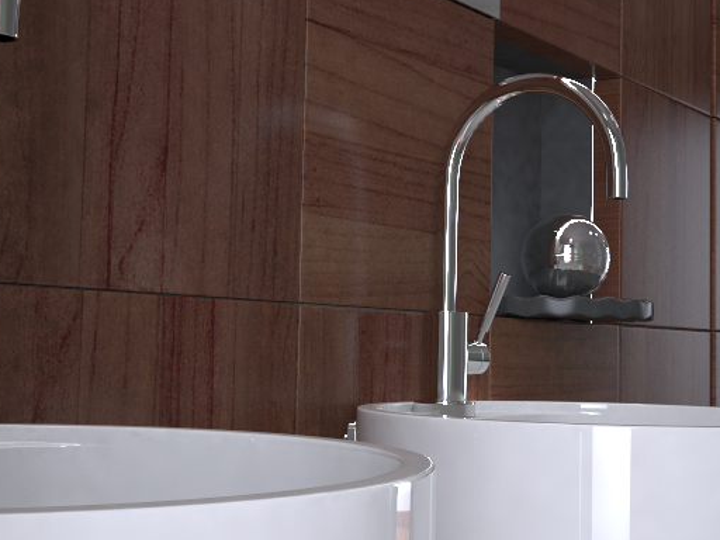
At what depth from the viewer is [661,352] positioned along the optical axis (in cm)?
167

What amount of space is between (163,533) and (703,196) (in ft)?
5.06

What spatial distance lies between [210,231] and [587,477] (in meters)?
0.34

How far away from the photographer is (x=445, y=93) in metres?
1.25

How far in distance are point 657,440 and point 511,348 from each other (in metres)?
0.50

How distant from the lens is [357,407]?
1.06 meters

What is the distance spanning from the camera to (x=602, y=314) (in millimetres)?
1328

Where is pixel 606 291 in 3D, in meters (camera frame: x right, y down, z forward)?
(0.31, 0.03, 1.58)

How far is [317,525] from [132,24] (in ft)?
1.91

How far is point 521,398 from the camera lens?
136 centimetres

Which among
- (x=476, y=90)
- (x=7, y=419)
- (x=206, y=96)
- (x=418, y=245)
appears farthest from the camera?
(x=476, y=90)

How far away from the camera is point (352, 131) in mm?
1123

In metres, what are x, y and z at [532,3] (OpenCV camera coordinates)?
(0.20, -0.30, 1.40)

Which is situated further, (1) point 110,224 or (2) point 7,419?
(1) point 110,224

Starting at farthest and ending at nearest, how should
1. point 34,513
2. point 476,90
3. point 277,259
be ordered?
point 476,90
point 277,259
point 34,513

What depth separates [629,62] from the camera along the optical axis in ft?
5.26

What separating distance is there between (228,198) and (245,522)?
2.02 ft

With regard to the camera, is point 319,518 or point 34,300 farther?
point 34,300

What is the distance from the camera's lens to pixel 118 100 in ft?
2.96

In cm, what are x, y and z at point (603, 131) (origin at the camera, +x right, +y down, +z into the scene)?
(21, -12, 106)

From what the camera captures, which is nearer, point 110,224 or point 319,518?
point 319,518

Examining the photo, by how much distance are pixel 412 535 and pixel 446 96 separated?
32.5 inches

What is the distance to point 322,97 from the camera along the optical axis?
109cm
